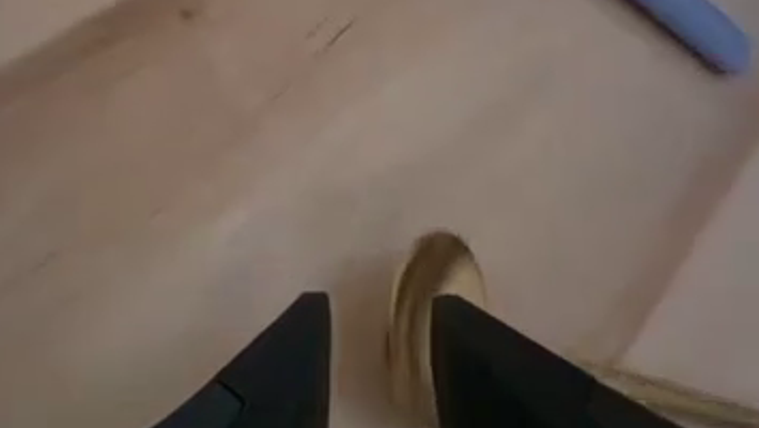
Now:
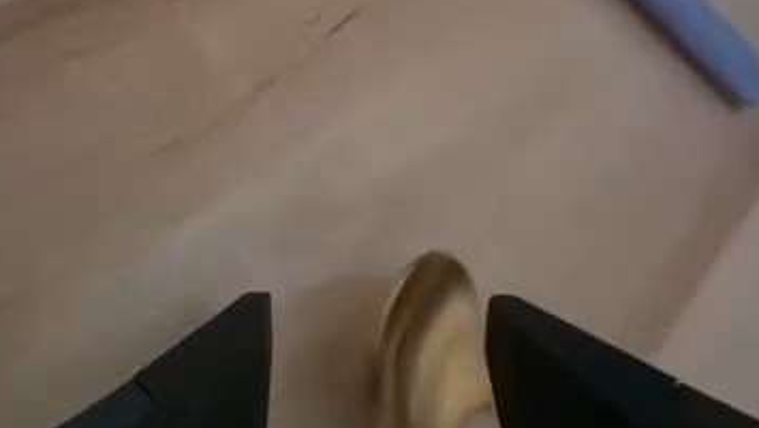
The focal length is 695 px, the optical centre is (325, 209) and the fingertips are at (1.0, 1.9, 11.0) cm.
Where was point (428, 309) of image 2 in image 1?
[434, 281]
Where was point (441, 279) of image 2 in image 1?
[445, 254]
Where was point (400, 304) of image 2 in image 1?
[408, 280]
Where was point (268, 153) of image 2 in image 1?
[283, 154]
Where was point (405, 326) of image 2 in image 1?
[413, 298]
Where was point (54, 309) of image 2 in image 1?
[115, 301]
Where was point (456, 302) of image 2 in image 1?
[461, 273]
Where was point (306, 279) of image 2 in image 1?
[327, 260]
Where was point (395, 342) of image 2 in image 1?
[406, 313]
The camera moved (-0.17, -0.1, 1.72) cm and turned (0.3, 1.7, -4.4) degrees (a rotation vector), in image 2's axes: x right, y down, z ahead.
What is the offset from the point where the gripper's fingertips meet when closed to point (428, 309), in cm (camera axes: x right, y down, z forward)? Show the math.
Match in image 1: (434, 281)
Lens distortion: small
Corrected for the turn = (434, 281) rotated by (-0.3, -1.7, 4.4) degrees = (407, 292)
Shift in x = 407 - 428 = -21 px
Pixels from centre = 407 - 325 = 82 px
Depth = (focal length * move right - pixels from centre * move ahead) / shift = (695 * (-0.17) - 82 * 1.72) / (-21) = (-118.15 - 141.04) / (-21) = -259.19 / (-21) = 12.3 cm
Right of the camera = (x - centre x) * depth / focal length = (428 - 325) * 12.3 / 695 = 1.8 cm
Down from the camera = (y - centre y) * depth / focal length = (309 - 209) * 12.3 / 695 = 1.8 cm
From the fingertips = (right, down, depth) - fingertips = (1.8, 1.8, 12.3) - (1.0, 1.9, 11.0) = (0.8, -0.1, 1.3) cm
Is that point where the fingertips would close? maybe
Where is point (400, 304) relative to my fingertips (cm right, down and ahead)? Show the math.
Match in image 1: (408, 280)
Lens distortion: small
Corrected for the turn = (408, 280) rotated by (-0.3, -1.7, 4.4) degrees = (381, 289)
Shift in x = 381 - 400 = -19 px
Pixels from centre = 381 - 325 = 56 px
Depth = (focal length * move right - pixels from centre * move ahead) / shift = (695 * (-0.17) - 56 * 1.72) / (-19) = (-118.15 - 96.32) / (-19) = -214.47 / (-19) = 11.3 cm
Right of the camera = (x - centre x) * depth / focal length = (400 - 325) * 11.3 / 695 = 1.2 cm
Down from the camera = (y - centre y) * depth / focal length = (304 - 209) * 11.3 / 695 = 1.5 cm
From the fingertips = (right, down, depth) - fingertips = (1.2, 1.5, 11.3) - (1.0, 1.9, 11.0) = (0.2, -0.4, 0.3) cm
Is that point where the fingertips would close? yes
